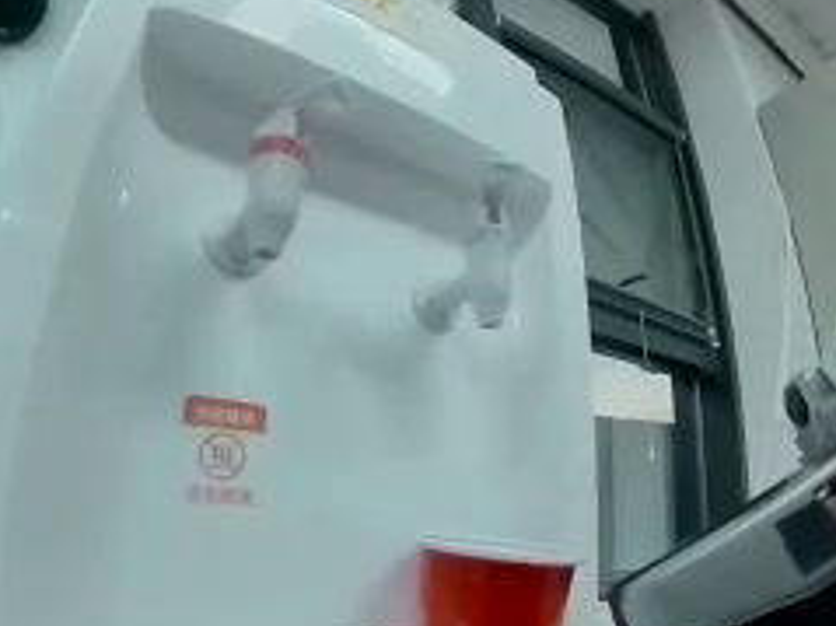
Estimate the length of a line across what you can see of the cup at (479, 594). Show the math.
Actual size ≈ 6.3 cm
Edges: (420, 582), (561, 611)
Size in the image = sqrt((561 - 420)^2 + (611 - 582)^2) = 144 px
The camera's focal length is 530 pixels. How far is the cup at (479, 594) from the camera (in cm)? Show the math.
Distance from the camera = focal length * actual size / size in the image = 530 * 6.3 / 144 = 23.2 cm
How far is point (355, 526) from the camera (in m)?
0.224
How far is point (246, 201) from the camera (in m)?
0.188
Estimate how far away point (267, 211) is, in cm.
18.5
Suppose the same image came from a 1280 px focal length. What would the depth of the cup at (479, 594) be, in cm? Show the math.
Distance from the camera = focal length * actual size / size in the image = 1280 * 6.3 / 144 = 56.0 cm
